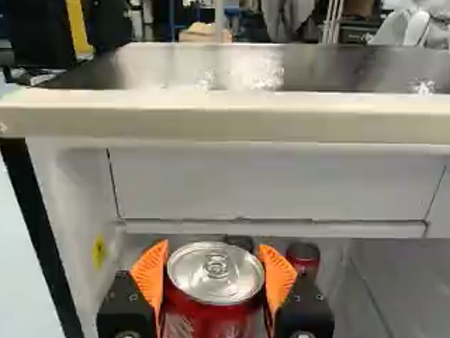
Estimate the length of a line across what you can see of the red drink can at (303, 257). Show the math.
Physical size ≈ 5.7 cm
Edge pixels: (285, 252), (319, 263)
Apparent size = √((319 − 285)² + (263 − 252)²) = 36 px
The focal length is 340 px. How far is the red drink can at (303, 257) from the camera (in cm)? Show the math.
Depth = focal length × physical size ÷ apparent size = 340 × 5.7 ÷ 36 = 53.8 cm
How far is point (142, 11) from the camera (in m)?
6.529
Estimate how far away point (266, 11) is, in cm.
693.5
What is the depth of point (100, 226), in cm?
33.6
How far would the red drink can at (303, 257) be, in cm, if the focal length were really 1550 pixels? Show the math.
Depth = focal length × physical size ÷ apparent size = 1550 × 5.7 ÷ 36 = 245.4 cm
